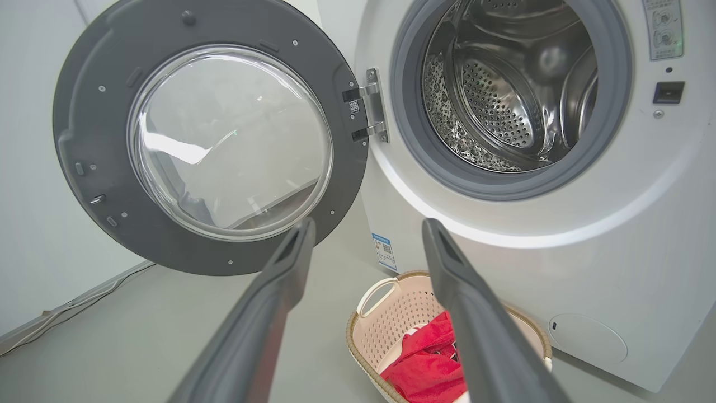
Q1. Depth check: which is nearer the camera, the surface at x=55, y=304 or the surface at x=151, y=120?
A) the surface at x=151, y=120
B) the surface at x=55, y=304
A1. A) the surface at x=151, y=120

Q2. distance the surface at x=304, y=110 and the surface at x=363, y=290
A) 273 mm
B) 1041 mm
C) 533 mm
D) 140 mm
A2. C) 533 mm

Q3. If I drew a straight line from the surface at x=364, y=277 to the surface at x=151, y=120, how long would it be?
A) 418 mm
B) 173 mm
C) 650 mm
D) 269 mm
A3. C) 650 mm

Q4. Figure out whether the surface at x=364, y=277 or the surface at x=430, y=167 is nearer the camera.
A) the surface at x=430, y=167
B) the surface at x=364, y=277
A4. A) the surface at x=430, y=167

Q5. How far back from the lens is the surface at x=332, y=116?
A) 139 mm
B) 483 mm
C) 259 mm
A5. B) 483 mm

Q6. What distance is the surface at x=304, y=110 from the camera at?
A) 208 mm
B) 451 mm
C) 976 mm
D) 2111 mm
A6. B) 451 mm

